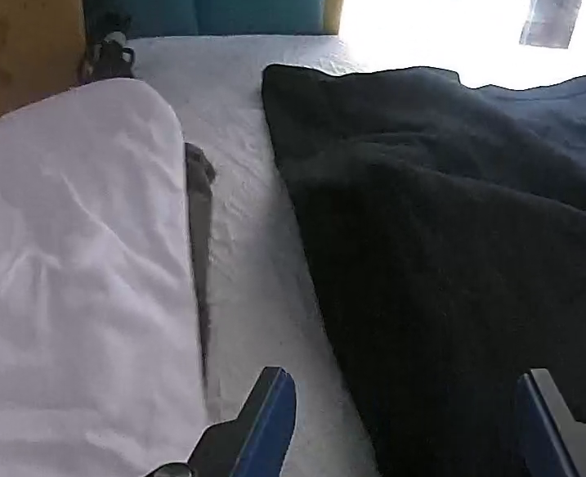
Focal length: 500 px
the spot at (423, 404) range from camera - 17.5 centimeters.
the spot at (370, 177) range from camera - 24.0 centimeters.
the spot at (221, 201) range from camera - 28.4 centimeters.
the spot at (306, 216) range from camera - 24.9 centimeters.
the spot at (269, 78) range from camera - 38.0 centimeters.
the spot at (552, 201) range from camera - 25.0 centimeters.
